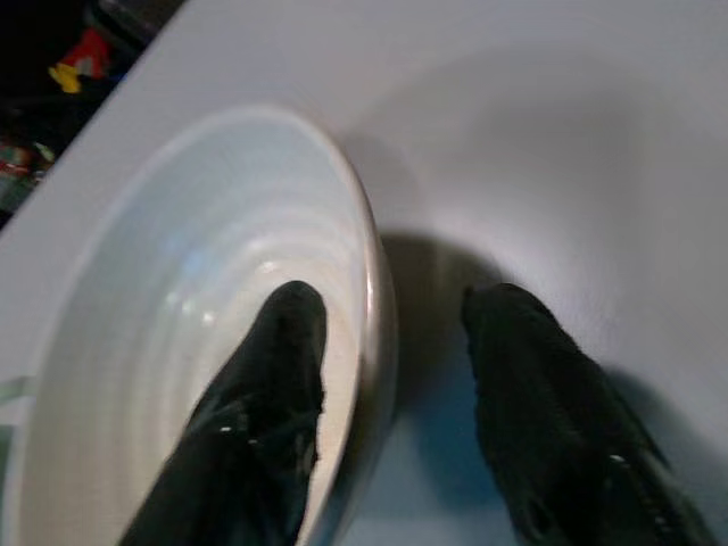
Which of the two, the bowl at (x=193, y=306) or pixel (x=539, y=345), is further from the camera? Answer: The more distant is the bowl at (x=193, y=306).
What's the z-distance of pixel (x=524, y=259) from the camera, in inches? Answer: Depth: 5.4 in.
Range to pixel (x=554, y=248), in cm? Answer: 13.2 cm from the camera.
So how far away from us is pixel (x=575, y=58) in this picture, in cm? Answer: I'd say 14.8 cm.
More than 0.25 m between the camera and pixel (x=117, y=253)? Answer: no
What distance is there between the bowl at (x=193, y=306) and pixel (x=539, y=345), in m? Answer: Somewhere around 0.150 m.
